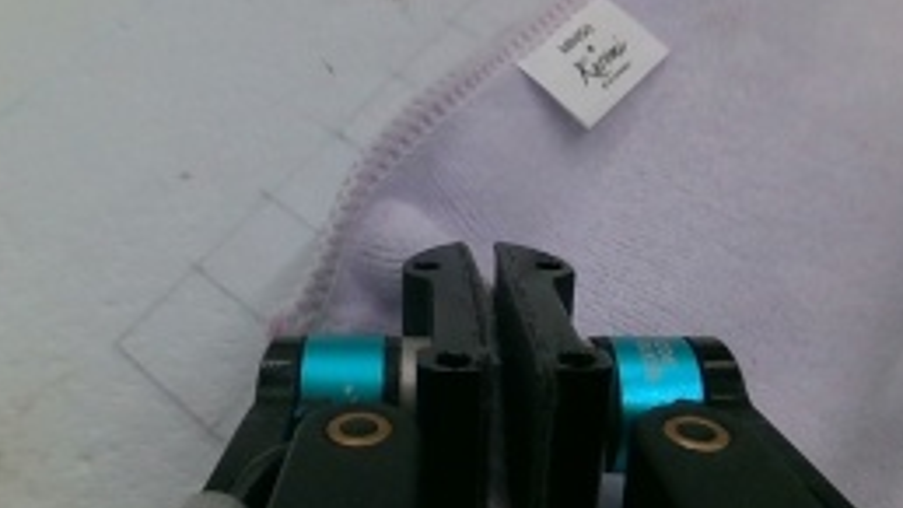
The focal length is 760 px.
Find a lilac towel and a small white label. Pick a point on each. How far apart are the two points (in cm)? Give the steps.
Lilac towel: at (852, 201), depth: about 14.3 cm
Small white label: at (600, 54), depth: about 16.1 cm
Difference in the image plane: about 5.4 cm
Depth difference = 16.1 - 14.3 = 1.8 cm
Total distance = sqrt(difference in the image plane^2 + depth difference^2) = sqrt(5.4^2 + 1.8^2) = 5.7 cm
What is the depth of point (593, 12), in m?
0.167
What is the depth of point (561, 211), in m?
0.136
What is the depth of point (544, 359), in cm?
8.1
